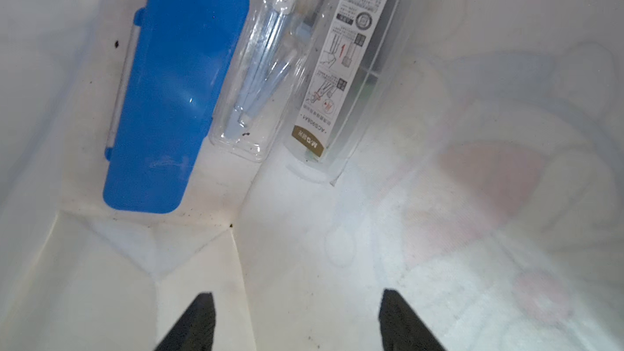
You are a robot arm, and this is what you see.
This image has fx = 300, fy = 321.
In the left-right direction, the blue case at column 193, row 15 is displaced from the claw by 6.1 centimetres to the left.
In the pointing direction, the distance still to close between the jaws and the blue case at column 193, row 15 is 13.7 centimetres.
